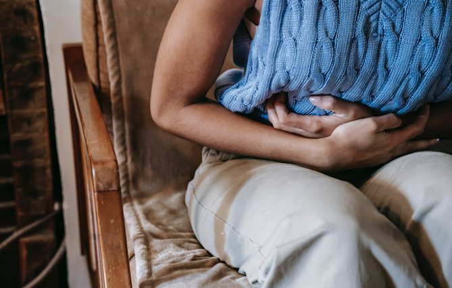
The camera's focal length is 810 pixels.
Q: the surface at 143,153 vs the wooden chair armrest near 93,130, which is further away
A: The surface at 143,153
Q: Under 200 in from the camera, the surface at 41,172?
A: Yes
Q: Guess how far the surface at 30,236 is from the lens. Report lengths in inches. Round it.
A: Around 68 in
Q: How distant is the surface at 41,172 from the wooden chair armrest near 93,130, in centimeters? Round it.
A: Around 52 cm
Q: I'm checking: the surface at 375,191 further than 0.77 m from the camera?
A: Yes
